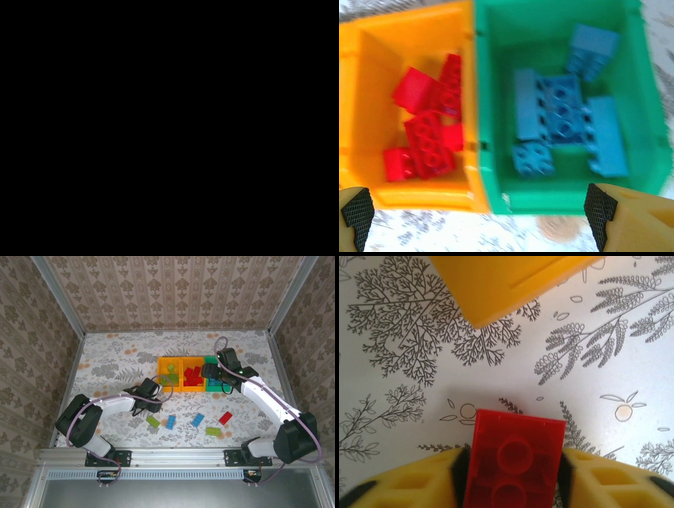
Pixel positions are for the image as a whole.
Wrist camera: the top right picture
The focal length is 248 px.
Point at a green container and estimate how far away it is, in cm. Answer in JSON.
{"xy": [550, 7], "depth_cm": 20.6}
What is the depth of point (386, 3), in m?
0.330
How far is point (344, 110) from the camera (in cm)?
21.6
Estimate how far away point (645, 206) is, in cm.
7.1
